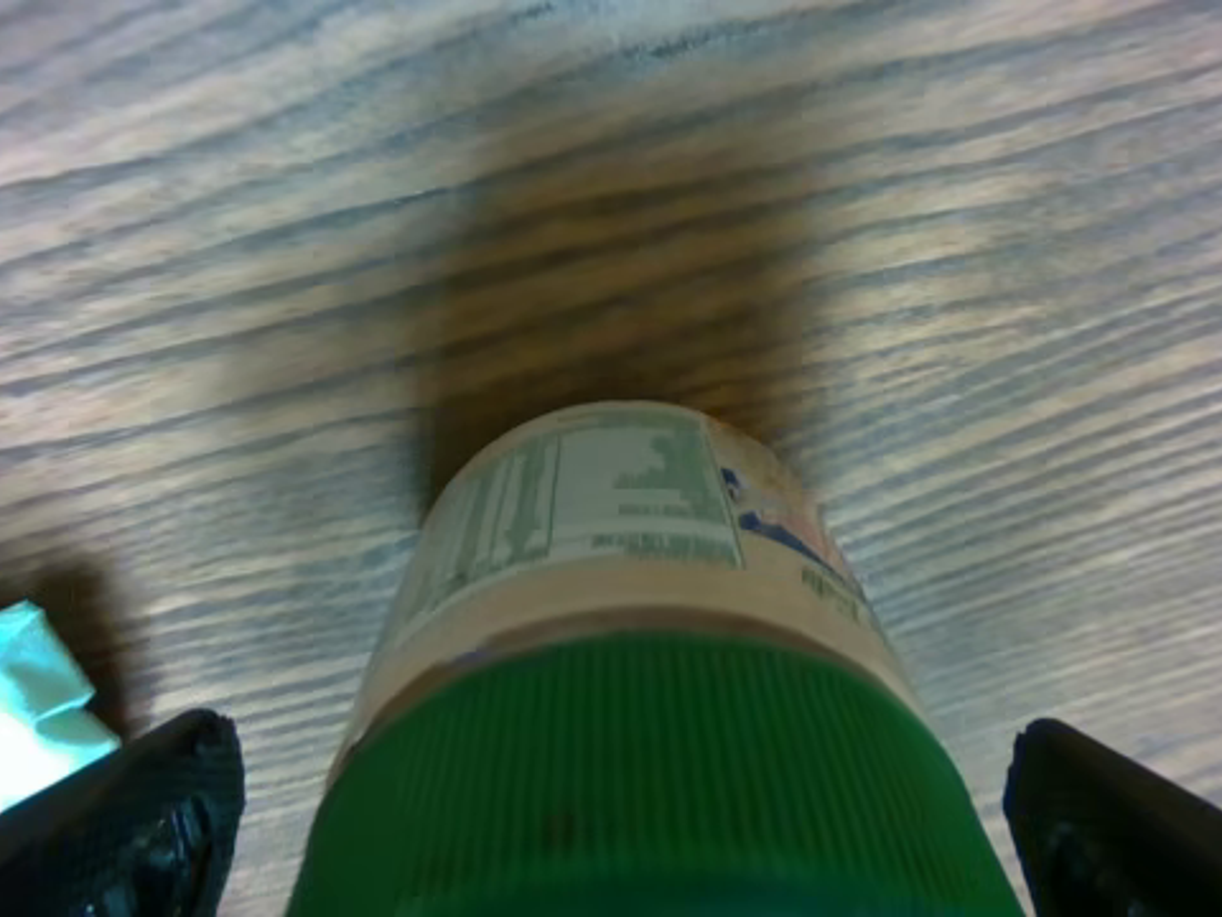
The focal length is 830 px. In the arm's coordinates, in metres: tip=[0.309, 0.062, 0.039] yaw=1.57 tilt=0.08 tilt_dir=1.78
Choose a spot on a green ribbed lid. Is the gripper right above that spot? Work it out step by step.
Green ribbed lid: at (642, 773)
Spot straight below the gripper: (611, 549)
Gap right in the image ≈ -0.001 m
Gap up in the image ≈ 0.023 m (measured parallel to the ground, though from here the point appears below the landing spot)
Image right, in the arm's axes = (cos(yaw), sin(yaw)) = (cos(1.57), sin(1.57)) = (0.001, 1.000)
Image up, in the arm's axes = (-sin(yaw), cos(yaw)) = (-1.000, 0.001)
Move = gap right * image right + gap up * image up = -0.001 * (0.001, 1.000) + 0.023 * (-1.000, 0.001) = (-0.023, -0.001) m
Goal = tip + move = (0.309, 0.062) + (-0.023, -0.001) = (0.286, 0.061) m
Length of the move = sqrt((-0.023)^2 + (-0.001)^2) = 0.023 m
Lined up (within 0.02 m)? 0.023 >= 0.02, so no
